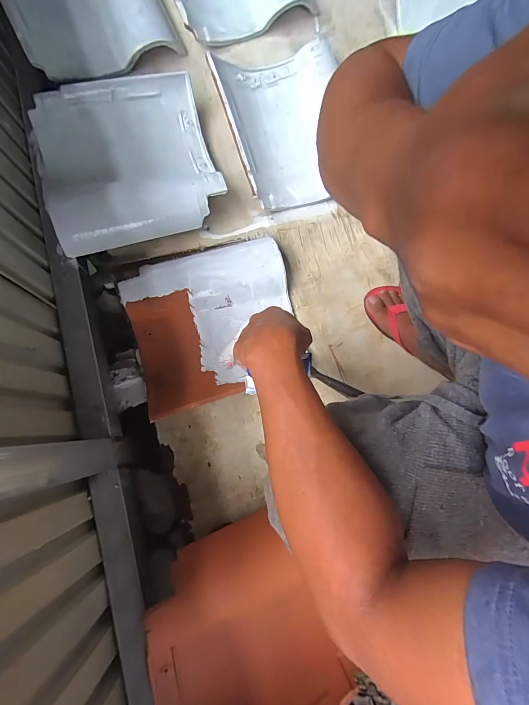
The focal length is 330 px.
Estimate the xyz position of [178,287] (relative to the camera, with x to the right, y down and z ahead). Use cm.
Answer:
(-16.5, -12.4, 62.7)

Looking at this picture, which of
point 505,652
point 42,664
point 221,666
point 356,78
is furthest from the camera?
point 221,666

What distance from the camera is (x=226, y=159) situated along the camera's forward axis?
2.407 ft

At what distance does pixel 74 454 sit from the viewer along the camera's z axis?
16.87 inches

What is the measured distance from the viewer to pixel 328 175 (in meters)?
0.25

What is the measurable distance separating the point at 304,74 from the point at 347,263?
43.2cm

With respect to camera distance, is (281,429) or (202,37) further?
(202,37)

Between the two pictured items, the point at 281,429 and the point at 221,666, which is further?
the point at 221,666

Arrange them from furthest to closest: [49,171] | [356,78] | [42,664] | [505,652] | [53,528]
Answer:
[49,171], [53,528], [42,664], [356,78], [505,652]

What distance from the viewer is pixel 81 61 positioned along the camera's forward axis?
0.72 m

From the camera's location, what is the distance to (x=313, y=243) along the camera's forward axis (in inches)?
29.43

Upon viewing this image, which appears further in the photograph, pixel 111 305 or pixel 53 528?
pixel 111 305

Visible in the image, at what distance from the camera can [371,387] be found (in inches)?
26.57

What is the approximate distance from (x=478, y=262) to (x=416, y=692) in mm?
240

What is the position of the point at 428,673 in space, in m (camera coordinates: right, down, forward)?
(0.089, 0.175, 0.178)

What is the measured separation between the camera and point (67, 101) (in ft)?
2.04

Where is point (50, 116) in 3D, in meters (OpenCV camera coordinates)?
(-0.412, -0.454, 0.629)

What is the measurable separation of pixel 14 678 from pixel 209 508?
1.002 ft

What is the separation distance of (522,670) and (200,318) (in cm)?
61.0

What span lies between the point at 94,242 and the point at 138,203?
11.0 cm

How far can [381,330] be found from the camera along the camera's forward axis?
2.333 ft

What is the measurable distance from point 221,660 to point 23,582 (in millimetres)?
305

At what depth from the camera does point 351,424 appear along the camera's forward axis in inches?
13.76
